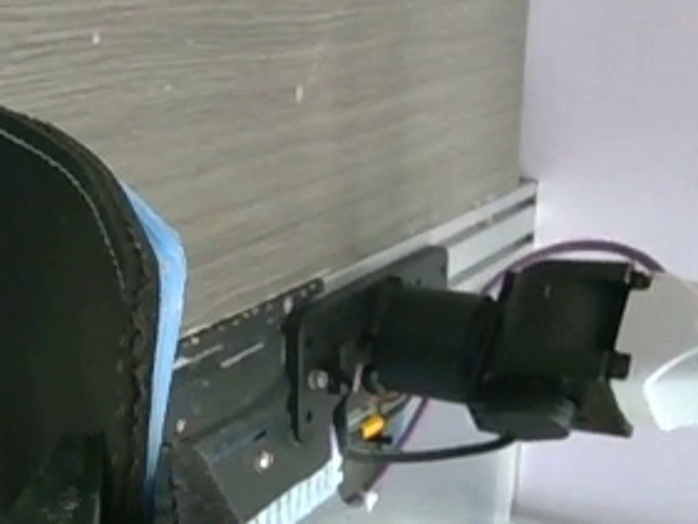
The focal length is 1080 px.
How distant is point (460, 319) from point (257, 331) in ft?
0.41

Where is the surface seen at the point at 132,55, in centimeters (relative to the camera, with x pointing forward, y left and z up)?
(40.7, 8.3, 7.9)

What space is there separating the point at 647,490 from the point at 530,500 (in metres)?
0.09

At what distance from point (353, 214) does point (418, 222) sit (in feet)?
0.32

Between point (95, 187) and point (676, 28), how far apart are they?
0.75 m

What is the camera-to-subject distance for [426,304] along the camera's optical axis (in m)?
0.61

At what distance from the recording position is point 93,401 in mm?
138

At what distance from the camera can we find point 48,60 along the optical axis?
0.36 metres

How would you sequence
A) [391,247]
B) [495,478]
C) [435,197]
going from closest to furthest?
[391,247] → [435,197] → [495,478]

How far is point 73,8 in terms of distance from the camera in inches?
14.65

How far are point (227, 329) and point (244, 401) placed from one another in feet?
0.14

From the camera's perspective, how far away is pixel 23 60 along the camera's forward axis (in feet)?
1.15

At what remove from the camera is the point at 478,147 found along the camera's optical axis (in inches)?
30.55

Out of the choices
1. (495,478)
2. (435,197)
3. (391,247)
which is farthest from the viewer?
(495,478)

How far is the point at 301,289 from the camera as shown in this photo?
0.56 m

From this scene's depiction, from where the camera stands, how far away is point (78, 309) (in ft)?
0.47

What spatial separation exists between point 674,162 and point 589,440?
226 millimetres

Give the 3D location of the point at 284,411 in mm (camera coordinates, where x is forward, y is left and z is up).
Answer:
(550, 35, -76)

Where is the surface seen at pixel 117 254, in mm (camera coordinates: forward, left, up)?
(125, 27, 1)

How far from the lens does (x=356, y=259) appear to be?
61.7 centimetres

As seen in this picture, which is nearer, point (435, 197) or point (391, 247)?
point (391, 247)
